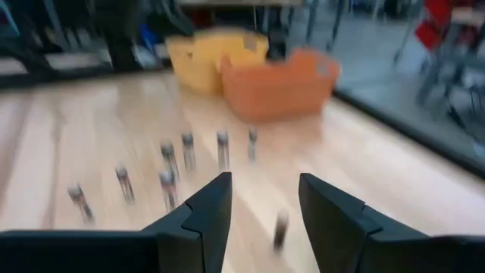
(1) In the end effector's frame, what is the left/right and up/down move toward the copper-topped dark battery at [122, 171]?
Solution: 13.7 centimeters left and 6.7 centimeters down
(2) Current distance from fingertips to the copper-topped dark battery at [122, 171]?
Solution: 20.1 centimeters
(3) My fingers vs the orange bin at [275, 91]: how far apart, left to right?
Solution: 3.9 centimeters right
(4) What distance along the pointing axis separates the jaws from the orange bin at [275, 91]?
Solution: 30.4 centimeters
